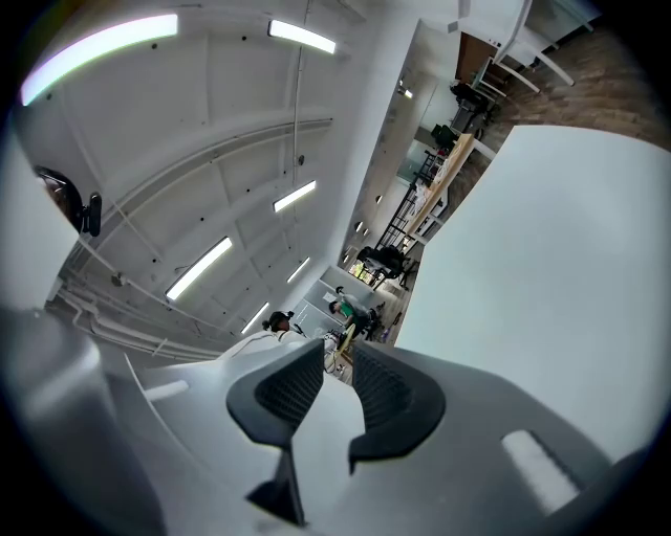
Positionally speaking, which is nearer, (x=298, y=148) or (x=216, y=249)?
(x=216, y=249)

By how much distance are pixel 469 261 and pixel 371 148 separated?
362.1 centimetres

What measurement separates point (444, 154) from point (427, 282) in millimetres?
4703

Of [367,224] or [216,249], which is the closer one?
[216,249]

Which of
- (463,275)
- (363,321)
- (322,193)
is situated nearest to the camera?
(463,275)

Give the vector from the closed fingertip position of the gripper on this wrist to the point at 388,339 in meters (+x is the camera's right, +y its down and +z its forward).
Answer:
(0.727, 1.064, 2.019)

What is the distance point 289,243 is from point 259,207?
7.220 feet

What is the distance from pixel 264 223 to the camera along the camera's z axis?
3.501 meters

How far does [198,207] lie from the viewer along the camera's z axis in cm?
185.2

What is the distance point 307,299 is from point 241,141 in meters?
4.521

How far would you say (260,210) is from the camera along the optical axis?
3138 millimetres

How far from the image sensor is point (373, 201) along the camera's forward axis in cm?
517.2

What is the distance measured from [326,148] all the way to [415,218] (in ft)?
10.447

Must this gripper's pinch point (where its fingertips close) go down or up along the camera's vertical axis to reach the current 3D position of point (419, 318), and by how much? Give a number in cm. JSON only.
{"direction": "down", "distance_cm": 8.5}

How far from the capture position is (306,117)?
2.291m

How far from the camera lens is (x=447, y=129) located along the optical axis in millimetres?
2341

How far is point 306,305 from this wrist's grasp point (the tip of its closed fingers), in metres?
5.276

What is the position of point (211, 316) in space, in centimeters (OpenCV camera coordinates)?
(-325.0, 138.1, 333.0)

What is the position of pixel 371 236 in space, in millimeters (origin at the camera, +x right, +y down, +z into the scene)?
(1210, -981, 5736)

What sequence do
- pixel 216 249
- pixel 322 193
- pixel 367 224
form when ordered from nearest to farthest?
1. pixel 216 249
2. pixel 322 193
3. pixel 367 224

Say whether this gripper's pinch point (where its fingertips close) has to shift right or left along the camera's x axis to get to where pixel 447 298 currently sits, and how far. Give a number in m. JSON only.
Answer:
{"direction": "right", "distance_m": 0.231}

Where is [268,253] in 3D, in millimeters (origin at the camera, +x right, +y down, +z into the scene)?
(-2022, -259, 4409)

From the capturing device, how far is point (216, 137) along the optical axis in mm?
1342

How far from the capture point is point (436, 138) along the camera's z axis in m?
2.528

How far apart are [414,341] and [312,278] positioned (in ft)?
16.982

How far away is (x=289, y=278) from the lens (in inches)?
192.52

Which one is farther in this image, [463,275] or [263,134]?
[263,134]
